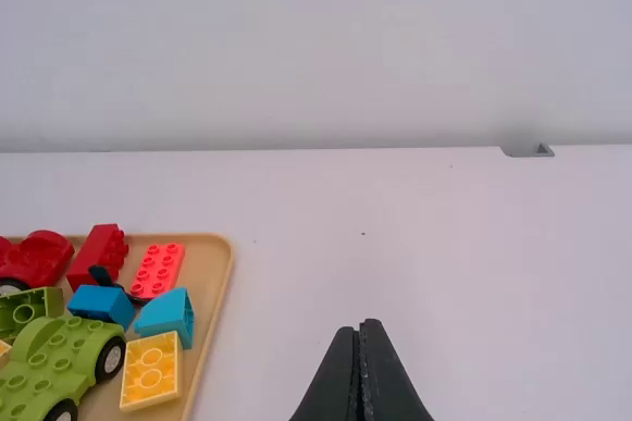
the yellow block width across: 37 mm
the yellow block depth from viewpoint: 267 mm
